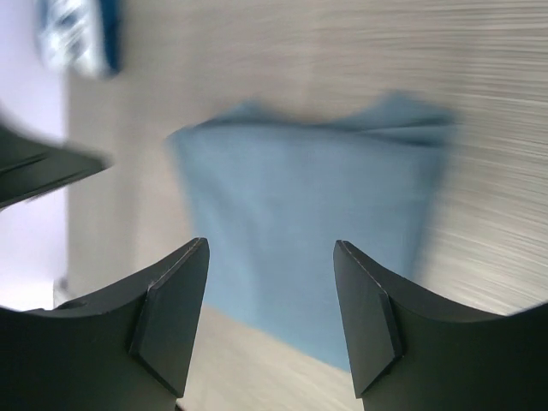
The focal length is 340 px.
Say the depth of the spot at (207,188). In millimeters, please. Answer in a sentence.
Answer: From the viewpoint of this photo, the spot at (207,188) is 367 millimeters away.
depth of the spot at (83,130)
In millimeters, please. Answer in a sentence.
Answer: The spot at (83,130) has a depth from the camera of 551 millimeters.
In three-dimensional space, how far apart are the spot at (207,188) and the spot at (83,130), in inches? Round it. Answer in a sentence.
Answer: The spot at (207,188) and the spot at (83,130) sit about 13 inches from each other.
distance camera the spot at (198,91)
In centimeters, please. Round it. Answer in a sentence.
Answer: The estimated depth of the spot at (198,91) from the camera is 38 centimeters.
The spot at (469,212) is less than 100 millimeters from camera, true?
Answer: no
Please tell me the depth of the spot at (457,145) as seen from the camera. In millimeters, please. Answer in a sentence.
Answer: The spot at (457,145) is at a depth of 233 millimeters.
